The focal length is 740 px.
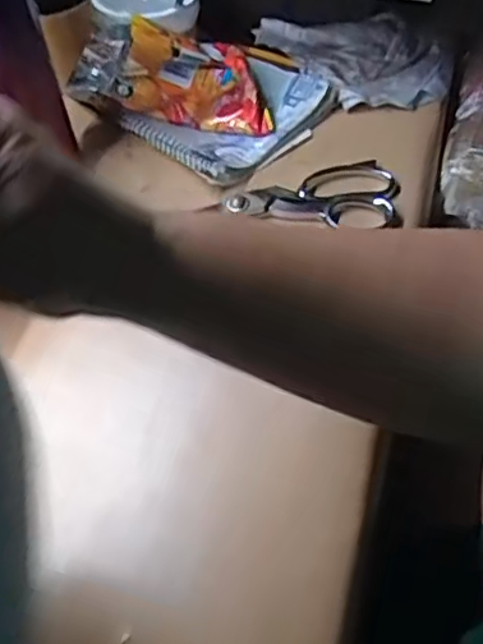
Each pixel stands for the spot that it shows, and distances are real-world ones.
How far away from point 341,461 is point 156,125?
0.340 meters

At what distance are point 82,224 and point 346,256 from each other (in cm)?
10.3

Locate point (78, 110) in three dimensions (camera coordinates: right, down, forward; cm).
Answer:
(-14.5, -18.8, 65.7)

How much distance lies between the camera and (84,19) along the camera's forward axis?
62.8cm

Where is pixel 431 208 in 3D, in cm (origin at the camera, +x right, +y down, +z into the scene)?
(15.2, -9.1, 58.5)

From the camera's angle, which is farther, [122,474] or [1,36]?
[1,36]

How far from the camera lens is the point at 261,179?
578mm

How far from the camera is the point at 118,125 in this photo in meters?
0.628

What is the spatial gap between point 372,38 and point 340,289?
44.0 centimetres

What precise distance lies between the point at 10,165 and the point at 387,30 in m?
0.512

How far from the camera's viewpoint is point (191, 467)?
0.447m

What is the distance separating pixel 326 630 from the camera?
15.13 inches

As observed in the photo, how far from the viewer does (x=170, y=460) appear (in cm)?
44.9

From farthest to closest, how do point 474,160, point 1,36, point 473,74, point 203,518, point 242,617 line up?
point 473,74, point 474,160, point 1,36, point 203,518, point 242,617

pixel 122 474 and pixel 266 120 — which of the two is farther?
pixel 266 120

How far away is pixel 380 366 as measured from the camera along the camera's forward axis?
286mm

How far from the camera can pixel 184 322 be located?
0.280 metres

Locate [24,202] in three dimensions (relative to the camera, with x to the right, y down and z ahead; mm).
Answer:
(-66, -37, 230)

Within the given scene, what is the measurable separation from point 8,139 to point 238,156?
0.381m

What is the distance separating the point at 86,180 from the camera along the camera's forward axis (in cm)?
24.3

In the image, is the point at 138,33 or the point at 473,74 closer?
the point at 138,33

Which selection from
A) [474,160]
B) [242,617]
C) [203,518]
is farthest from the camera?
[474,160]

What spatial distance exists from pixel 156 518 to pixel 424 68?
1.483 feet
